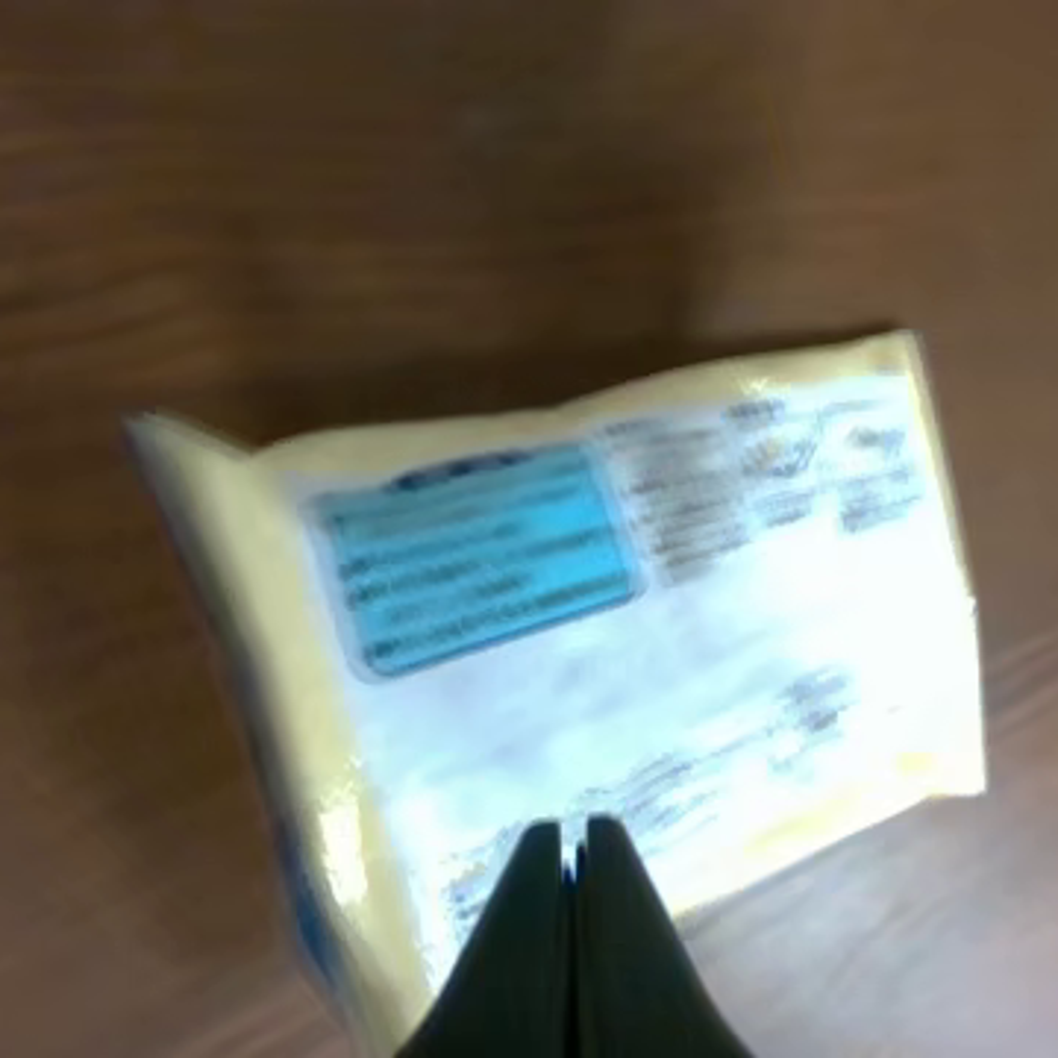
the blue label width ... 3.3 cm
